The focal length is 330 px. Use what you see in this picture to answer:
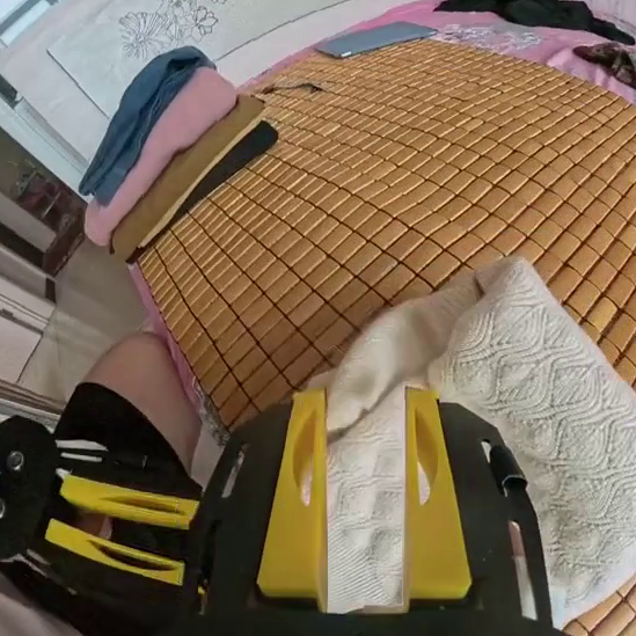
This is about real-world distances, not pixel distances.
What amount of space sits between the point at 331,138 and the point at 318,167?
0.08m

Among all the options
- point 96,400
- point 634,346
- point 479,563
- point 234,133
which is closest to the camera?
point 479,563

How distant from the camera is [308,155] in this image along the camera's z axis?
49.5 centimetres

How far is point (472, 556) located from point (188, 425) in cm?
43.0

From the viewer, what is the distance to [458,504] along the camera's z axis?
63 millimetres

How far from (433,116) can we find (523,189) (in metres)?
0.22

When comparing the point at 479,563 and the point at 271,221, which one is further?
the point at 271,221

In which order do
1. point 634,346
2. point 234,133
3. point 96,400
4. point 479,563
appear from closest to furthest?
point 479,563 → point 634,346 → point 96,400 → point 234,133

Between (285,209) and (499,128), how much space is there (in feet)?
1.10

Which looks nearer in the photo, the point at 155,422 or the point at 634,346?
the point at 634,346

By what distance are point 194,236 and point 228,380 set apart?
267mm

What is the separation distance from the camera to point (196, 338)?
1.291ft

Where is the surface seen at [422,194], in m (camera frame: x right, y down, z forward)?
(0.121, -0.154, 0.376)

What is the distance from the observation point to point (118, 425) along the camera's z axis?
357 millimetres

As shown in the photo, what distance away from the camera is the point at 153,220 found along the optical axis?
1.668 ft

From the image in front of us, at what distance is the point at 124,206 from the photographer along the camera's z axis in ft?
1.62

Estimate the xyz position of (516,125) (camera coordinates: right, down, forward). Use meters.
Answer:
(0.279, -0.307, 0.397)

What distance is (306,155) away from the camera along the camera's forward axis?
1.632 feet

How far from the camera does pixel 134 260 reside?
542 millimetres

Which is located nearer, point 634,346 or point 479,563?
point 479,563

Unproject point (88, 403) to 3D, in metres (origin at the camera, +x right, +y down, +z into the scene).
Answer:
(-0.297, 0.092, 0.355)

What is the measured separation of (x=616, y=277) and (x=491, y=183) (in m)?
0.18

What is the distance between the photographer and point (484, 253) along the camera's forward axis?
30.6cm
